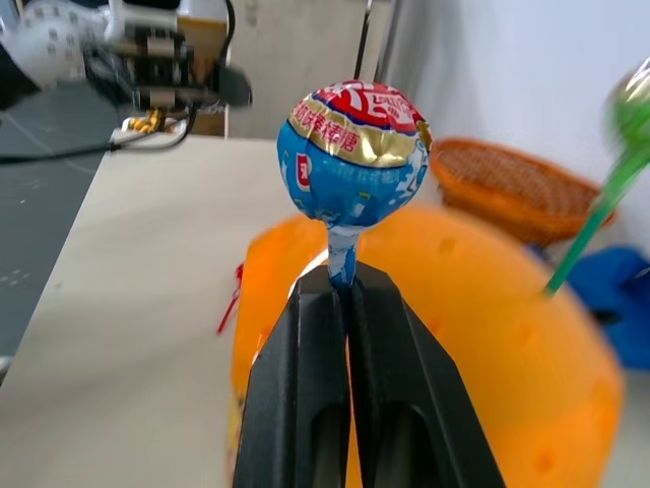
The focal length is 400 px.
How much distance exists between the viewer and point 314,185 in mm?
80

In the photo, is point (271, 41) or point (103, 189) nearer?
point (103, 189)

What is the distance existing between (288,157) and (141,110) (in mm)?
240

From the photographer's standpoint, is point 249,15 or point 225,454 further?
point 249,15

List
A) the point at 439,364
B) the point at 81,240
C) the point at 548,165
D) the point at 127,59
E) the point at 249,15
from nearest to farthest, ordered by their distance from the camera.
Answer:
the point at 439,364 < the point at 127,59 < the point at 81,240 < the point at 548,165 < the point at 249,15

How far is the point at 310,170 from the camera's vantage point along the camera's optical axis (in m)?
0.080

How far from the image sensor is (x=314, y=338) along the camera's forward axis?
6.8 cm

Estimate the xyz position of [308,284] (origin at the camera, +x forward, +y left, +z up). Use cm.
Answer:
(8.3, 0.2, -0.8)

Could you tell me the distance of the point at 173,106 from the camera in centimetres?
28.3

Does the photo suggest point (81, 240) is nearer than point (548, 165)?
Yes

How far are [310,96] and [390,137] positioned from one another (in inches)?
0.82

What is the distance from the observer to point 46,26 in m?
0.292

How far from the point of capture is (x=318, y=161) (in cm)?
7.9

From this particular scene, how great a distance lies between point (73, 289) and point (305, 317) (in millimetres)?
383

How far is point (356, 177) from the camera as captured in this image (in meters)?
0.077

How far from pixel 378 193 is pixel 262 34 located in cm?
103.3

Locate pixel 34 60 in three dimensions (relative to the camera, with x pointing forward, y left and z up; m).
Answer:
(0.300, 0.215, 0.139)

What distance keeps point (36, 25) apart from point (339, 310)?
0.349m

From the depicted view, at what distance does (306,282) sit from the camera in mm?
85

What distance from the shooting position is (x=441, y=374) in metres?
0.064

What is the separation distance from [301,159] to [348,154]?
0.010m

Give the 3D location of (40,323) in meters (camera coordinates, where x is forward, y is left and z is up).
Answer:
(0.340, 0.238, -0.069)

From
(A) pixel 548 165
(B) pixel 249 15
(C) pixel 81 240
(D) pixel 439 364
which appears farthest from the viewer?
(B) pixel 249 15
